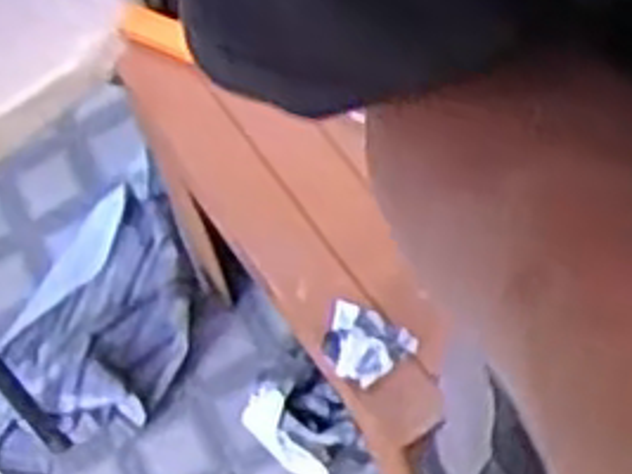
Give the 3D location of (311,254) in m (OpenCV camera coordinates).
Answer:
(-0.004, 0.014, 1.126)

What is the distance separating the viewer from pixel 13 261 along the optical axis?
1677mm

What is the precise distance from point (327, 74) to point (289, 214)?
808mm

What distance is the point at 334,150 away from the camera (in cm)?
118.8

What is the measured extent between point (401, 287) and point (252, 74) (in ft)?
2.421

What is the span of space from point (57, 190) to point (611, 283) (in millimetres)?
1483

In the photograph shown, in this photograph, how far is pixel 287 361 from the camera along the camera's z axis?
4.866 feet

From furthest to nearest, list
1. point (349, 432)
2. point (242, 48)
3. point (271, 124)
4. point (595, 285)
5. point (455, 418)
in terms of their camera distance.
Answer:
point (349, 432) > point (271, 124) > point (455, 418) > point (242, 48) > point (595, 285)

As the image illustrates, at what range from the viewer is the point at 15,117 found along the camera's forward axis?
50.93 inches

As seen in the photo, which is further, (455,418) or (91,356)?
(91,356)

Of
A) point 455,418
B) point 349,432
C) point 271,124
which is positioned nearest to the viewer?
point 455,418

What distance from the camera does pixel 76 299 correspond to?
1.637 metres

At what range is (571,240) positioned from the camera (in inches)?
12.02

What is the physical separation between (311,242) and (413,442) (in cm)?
18.5

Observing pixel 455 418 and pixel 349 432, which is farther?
pixel 349 432

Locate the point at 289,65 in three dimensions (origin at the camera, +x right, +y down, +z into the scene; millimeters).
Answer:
(-6, -43, 359)

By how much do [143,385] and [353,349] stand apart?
1.840 feet

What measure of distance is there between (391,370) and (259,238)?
16.0 cm

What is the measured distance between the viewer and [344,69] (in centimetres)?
34.6

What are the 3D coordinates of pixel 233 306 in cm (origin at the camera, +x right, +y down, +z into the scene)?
(-9.5, 8.1, 162.1)

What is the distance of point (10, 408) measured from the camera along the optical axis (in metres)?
1.560

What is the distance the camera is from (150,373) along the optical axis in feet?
5.200
